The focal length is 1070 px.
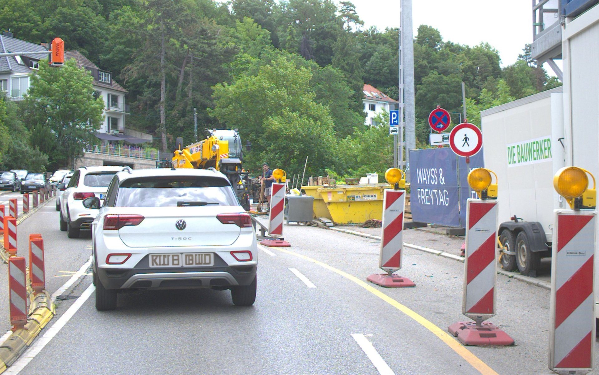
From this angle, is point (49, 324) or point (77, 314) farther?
point (77, 314)

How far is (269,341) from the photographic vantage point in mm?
9618

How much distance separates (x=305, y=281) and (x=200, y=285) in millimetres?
4110

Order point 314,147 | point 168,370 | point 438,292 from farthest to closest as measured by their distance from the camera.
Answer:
point 314,147
point 438,292
point 168,370

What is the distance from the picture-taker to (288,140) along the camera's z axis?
234 ft

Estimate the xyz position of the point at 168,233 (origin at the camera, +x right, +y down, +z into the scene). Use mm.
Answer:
(-1281, 493, 10641)

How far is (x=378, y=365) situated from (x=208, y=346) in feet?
5.50

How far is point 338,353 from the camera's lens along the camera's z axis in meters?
9.08

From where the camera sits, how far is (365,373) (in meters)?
8.18

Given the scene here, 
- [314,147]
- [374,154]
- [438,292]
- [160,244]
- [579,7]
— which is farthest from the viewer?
[314,147]

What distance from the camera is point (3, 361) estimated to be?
8345 millimetres

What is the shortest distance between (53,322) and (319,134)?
6106 centimetres

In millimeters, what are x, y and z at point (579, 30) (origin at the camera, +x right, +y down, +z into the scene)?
(2661, -1440, 10100)

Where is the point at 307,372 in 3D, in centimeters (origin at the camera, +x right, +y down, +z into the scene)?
(7, 144, 827)

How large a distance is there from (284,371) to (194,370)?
70 cm

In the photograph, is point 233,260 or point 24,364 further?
point 233,260

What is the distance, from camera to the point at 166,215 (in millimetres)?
10851

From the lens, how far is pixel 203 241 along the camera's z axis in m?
10.9

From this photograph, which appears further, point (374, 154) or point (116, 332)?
point (374, 154)

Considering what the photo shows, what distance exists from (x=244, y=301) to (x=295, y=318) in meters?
0.81

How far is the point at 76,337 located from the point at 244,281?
1873mm

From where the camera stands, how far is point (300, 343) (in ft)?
31.4

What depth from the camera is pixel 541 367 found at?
8.51 metres
